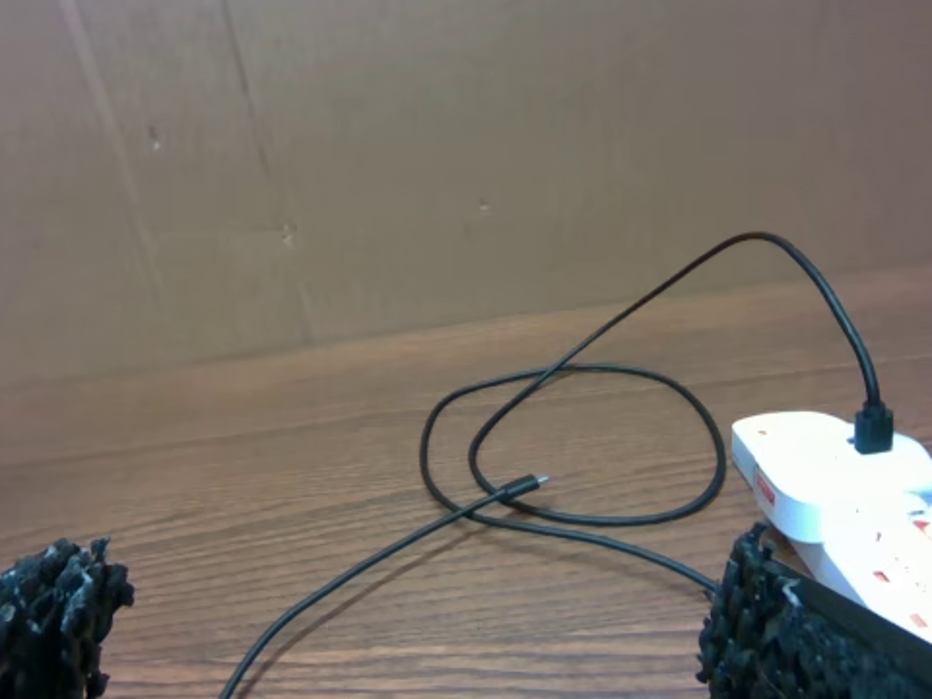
Is the connector near (872, 426) less than 20 centimeters from the gripper's fingertips?
[a] Yes [b] No
b
Determine the left-right offset of the white elongated plastic power strip from the fingertips.
[a] 18.1 centimeters right [b] 18.1 centimeters left
a
